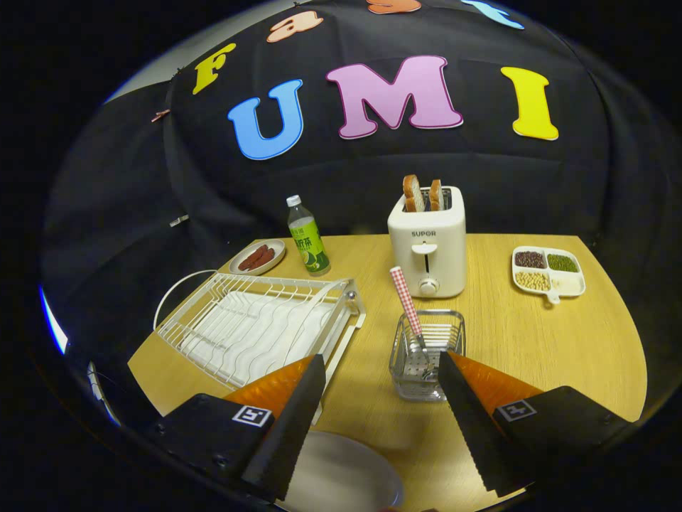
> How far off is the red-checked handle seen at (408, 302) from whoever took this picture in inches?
9.6 inches
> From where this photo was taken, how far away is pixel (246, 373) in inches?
12.7 inches
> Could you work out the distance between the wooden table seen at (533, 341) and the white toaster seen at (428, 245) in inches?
9.2 inches
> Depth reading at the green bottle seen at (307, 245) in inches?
20.3 inches
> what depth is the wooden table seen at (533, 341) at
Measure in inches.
8.9 inches
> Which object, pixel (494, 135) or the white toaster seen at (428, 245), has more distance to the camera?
Pixel (494, 135)
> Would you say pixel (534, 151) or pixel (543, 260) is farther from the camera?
Pixel (534, 151)
